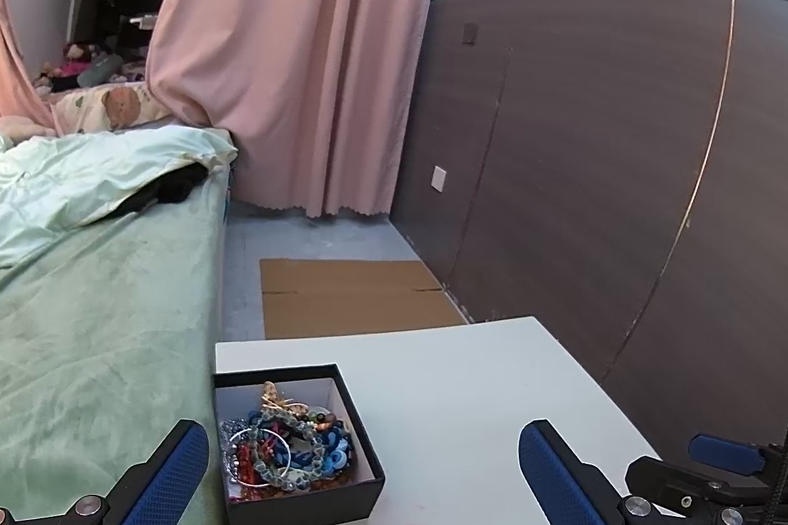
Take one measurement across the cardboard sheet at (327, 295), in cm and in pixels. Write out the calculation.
Real size ≈ 65.9 cm
Edges: (262, 299), (442, 290)
Size in pixels = sqrt((442 - 262)^2 + (299 - 290)^2) = 180 px
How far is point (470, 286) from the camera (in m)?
1.30
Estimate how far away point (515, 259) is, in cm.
106.0
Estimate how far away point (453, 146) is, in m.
1.34
